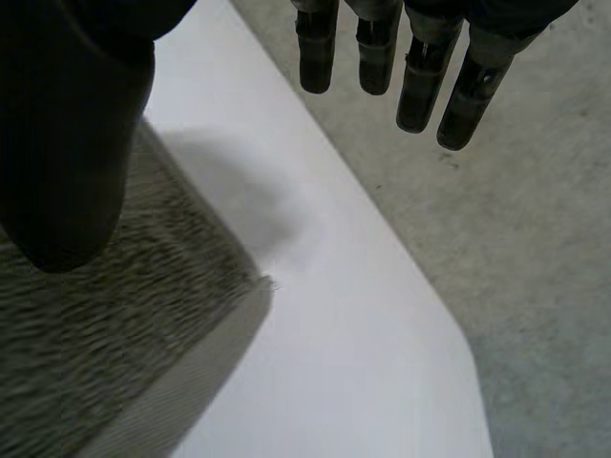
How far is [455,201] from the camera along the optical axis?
0.467 meters

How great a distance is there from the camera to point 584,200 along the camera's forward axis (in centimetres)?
42.6

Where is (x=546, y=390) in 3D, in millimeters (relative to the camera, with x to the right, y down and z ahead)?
(331, 223, 504)

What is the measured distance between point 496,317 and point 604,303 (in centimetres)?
12.0

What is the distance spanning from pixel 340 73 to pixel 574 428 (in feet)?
1.862

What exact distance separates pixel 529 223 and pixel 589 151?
9.9 centimetres

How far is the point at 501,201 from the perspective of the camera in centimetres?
45.2

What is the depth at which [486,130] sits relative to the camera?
433mm

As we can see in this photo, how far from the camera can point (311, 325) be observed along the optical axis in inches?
9.53

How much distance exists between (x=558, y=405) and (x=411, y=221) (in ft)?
1.057

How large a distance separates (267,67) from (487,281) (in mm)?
389

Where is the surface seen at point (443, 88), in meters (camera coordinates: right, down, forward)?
(0.163, -0.159, 0.432)

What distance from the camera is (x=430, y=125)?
0.448 metres

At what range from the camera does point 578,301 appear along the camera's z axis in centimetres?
46.1

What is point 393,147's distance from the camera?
468 millimetres

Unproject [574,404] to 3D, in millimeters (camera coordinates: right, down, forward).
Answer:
(364, 239, 498)

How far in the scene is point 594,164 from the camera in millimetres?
413

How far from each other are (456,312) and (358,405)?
32.5 centimetres
